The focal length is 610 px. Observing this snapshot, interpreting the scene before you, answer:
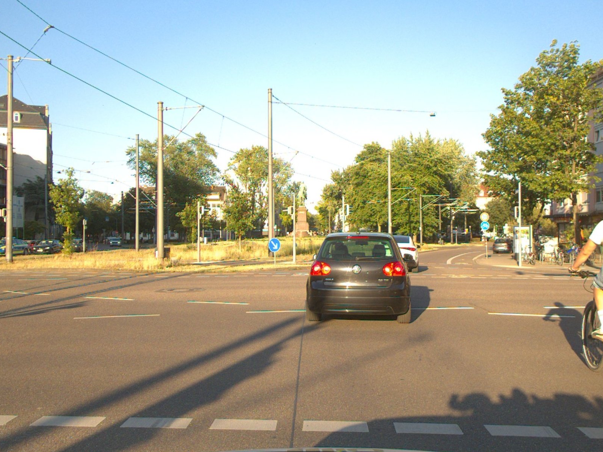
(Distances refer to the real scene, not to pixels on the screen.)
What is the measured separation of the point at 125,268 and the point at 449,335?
19837mm

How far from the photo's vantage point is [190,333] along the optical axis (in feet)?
29.7

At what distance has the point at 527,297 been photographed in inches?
548

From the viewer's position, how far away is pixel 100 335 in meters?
9.04

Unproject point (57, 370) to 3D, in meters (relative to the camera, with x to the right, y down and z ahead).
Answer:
(-2.67, 1.52, 6.70)

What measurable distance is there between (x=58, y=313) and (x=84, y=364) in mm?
5224

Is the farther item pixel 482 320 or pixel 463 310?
pixel 463 310

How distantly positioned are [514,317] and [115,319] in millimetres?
6937

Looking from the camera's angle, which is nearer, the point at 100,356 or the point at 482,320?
the point at 100,356

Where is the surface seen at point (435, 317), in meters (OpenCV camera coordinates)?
(2.35, 1.53, 10.66)

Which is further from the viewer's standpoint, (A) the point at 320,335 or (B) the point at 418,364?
(A) the point at 320,335

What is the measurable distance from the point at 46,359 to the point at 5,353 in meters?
0.86

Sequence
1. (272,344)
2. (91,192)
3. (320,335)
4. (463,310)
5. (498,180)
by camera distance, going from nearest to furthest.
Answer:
(272,344) → (320,335) → (463,310) → (91,192) → (498,180)

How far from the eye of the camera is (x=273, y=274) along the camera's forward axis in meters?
22.4

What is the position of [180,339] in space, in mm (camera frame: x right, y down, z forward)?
(-1721, 1543, 8653)

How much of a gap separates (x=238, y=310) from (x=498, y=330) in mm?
4848

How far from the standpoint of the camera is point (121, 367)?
22.0ft

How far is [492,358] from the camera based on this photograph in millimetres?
7307

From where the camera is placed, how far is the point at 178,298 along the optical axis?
1412 centimetres

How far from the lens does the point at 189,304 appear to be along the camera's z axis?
12814mm

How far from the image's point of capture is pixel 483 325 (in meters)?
9.73

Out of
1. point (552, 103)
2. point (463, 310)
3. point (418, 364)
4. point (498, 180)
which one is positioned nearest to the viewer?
point (418, 364)

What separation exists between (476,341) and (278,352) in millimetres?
2810
